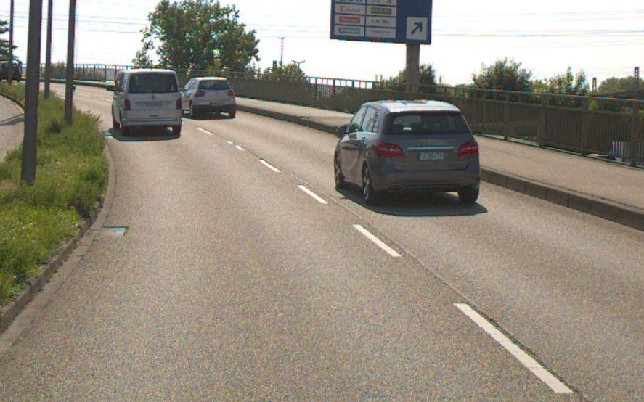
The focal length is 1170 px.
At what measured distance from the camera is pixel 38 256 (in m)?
10.2

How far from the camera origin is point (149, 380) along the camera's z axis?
698cm

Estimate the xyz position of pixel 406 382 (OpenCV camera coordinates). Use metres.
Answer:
(0.49, 1.01, 6.93)

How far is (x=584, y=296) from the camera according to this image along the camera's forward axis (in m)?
10.1

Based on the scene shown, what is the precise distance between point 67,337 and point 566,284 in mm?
4795

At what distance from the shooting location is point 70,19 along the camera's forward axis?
3184cm

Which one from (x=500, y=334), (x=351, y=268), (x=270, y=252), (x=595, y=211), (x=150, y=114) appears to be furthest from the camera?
(x=150, y=114)

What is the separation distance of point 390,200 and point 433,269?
5.94 meters

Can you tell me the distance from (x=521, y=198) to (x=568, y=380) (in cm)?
1220

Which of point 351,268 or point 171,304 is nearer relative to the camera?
point 171,304

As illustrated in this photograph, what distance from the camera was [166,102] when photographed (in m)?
34.9

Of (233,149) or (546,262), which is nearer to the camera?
(546,262)

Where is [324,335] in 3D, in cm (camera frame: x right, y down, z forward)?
(2, 90, 832)

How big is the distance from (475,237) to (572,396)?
25.2ft

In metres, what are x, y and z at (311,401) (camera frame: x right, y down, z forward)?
(-0.06, 1.04, 6.46)

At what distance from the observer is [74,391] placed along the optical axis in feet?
21.4

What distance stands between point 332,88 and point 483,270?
35958 mm

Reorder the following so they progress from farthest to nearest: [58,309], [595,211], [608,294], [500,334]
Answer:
[595,211]
[608,294]
[58,309]
[500,334]

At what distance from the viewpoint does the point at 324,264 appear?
11.9 metres

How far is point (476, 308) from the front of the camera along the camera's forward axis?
9.50 m

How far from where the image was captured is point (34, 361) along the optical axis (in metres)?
7.34

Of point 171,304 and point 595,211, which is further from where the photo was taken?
point 595,211

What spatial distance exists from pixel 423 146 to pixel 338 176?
20.1ft
